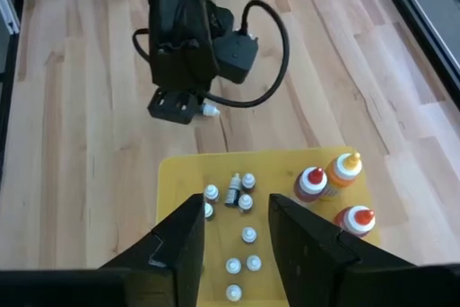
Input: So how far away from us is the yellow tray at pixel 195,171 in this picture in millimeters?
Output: 440
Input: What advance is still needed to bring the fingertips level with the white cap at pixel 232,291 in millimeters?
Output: 162
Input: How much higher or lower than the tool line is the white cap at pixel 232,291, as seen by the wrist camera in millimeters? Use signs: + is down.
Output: 201
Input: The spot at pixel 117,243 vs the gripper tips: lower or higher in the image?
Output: lower
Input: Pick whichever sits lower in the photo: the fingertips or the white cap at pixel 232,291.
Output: the white cap at pixel 232,291
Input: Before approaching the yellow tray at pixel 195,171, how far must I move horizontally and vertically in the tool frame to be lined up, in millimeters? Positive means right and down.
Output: (-41, 115)
